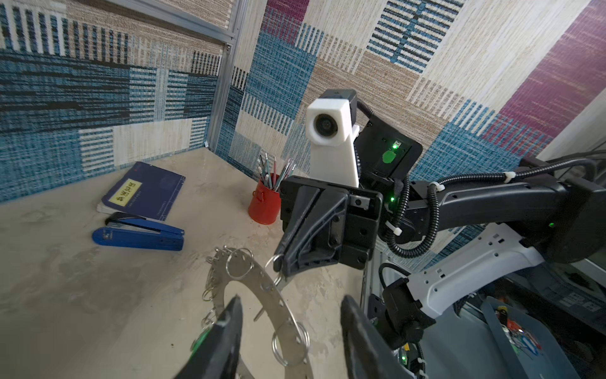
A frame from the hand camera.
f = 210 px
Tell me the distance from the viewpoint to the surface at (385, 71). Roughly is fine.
about 59 cm

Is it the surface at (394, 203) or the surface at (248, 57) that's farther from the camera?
the surface at (248, 57)

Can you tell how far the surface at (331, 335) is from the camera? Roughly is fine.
about 45 cm

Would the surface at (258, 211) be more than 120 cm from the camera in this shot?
nope

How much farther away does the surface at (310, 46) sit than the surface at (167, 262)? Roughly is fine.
about 21 cm

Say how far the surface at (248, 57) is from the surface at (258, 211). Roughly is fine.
about 49 cm

